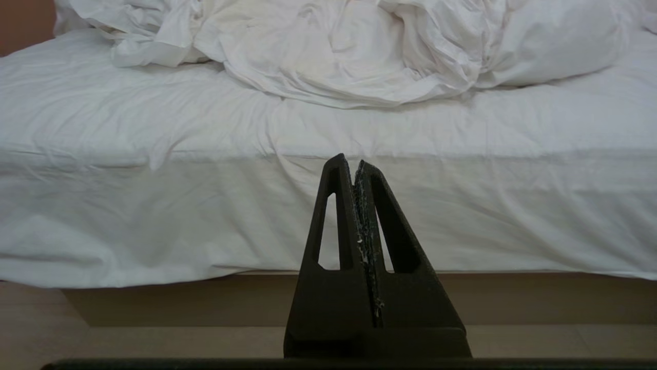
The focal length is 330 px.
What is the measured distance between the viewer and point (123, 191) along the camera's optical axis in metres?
0.49

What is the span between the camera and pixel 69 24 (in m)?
0.94

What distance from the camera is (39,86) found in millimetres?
563

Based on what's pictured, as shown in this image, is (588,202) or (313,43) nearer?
(588,202)

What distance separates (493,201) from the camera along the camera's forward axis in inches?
18.82

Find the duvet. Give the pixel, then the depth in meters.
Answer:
(348, 56), 0.557 meters

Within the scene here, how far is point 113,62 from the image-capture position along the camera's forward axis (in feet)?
2.12

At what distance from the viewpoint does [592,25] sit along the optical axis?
496mm

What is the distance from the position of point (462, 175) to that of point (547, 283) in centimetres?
44.5

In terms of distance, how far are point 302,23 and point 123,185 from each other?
41.3 centimetres

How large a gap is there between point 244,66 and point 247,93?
98mm

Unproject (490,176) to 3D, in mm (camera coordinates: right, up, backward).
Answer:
(227, 17, -461)

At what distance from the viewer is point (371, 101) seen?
48.0 cm

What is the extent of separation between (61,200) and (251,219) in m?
0.30

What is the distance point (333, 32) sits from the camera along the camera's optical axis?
0.59m

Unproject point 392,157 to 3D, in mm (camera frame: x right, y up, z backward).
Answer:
(89, 42, -459)

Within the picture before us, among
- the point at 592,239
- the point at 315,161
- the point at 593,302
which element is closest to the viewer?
the point at 315,161

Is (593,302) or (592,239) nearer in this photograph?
(592,239)
